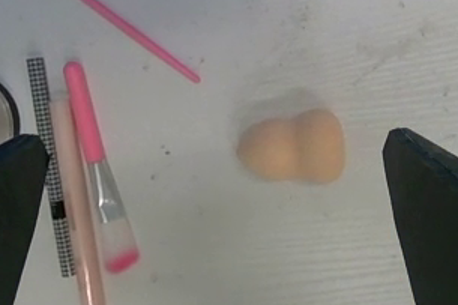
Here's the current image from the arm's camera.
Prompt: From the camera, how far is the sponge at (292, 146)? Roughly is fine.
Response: 0.30 m.

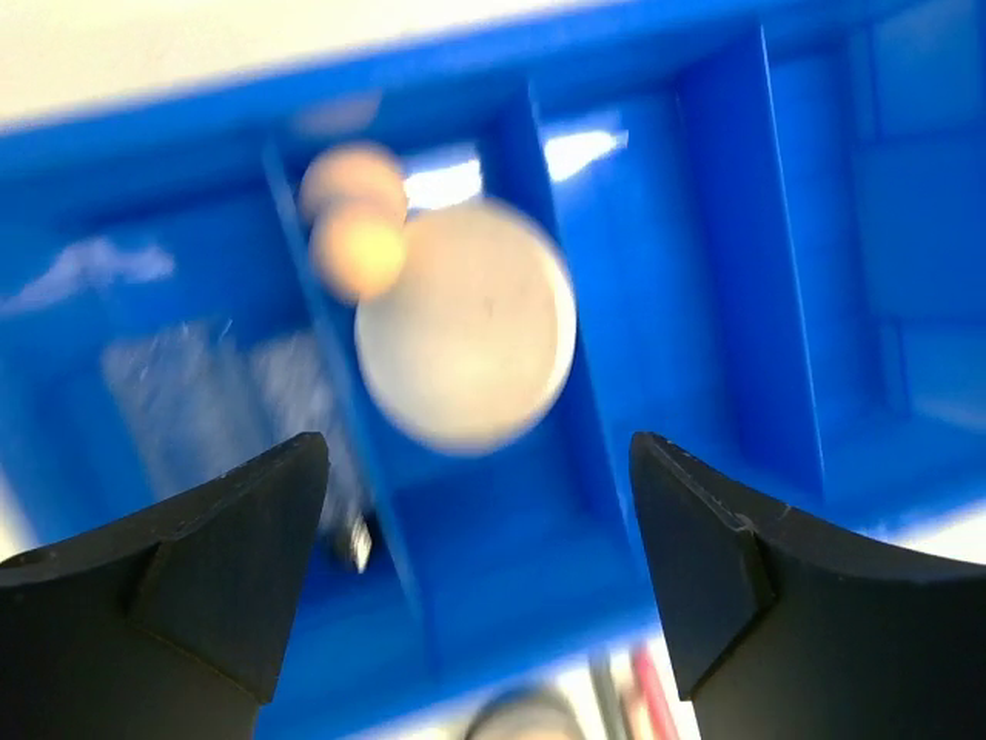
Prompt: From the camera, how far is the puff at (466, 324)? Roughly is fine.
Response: 0.21 m.

